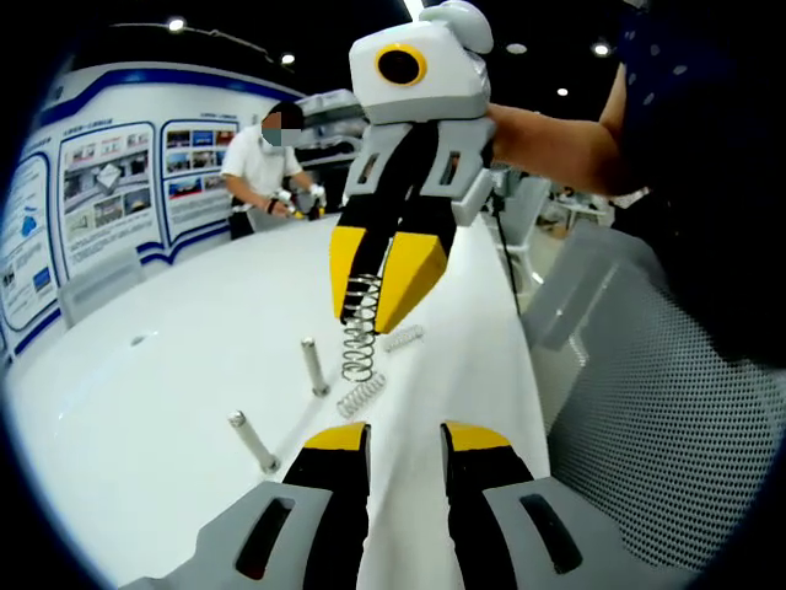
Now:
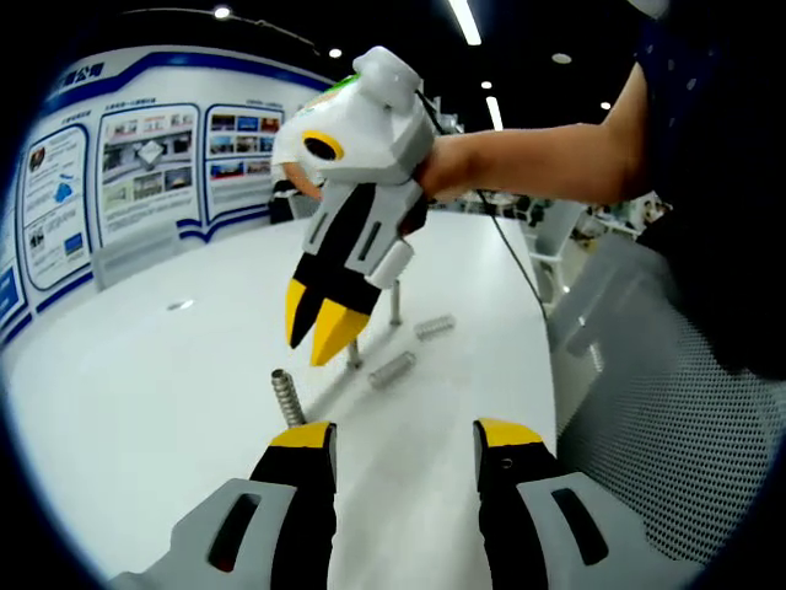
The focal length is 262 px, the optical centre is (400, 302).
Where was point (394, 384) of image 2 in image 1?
[365, 407]
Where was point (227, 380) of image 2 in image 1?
[194, 418]
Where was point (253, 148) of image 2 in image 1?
[210, 162]
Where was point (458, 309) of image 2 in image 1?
[428, 314]
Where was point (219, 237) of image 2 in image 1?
[182, 258]
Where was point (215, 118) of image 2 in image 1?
[170, 135]
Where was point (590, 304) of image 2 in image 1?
[567, 294]
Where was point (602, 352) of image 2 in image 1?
[583, 344]
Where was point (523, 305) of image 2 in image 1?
[497, 302]
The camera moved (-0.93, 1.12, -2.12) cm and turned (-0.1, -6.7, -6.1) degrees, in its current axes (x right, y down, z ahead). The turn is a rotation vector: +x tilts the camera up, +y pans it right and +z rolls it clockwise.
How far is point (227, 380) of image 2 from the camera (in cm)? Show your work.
Match in image 1: (194, 418)
Lens distortion: too large to triangulate
Estimated depth ≈ 21.9 cm
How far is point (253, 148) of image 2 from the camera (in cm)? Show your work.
Match in image 1: (210, 162)
Lens distortion: too large to triangulate
Estimated depth ≈ 188.0 cm
